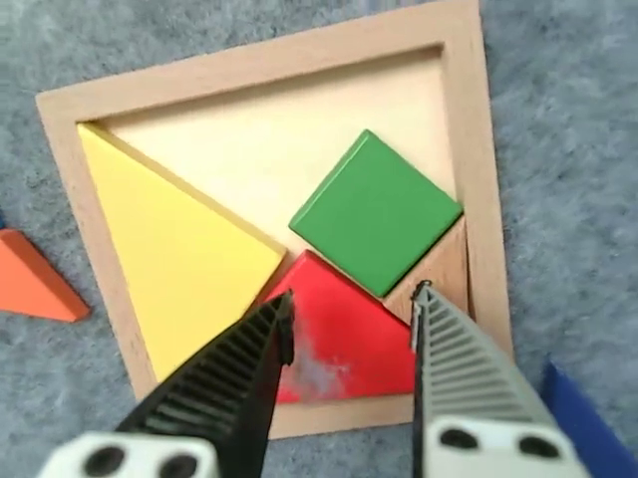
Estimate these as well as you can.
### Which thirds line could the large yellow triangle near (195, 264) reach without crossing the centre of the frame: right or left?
left

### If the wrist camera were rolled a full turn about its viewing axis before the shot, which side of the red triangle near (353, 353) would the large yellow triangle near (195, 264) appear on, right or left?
left

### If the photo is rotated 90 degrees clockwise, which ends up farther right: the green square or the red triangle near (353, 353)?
the green square

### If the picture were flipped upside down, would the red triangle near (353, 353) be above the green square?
yes

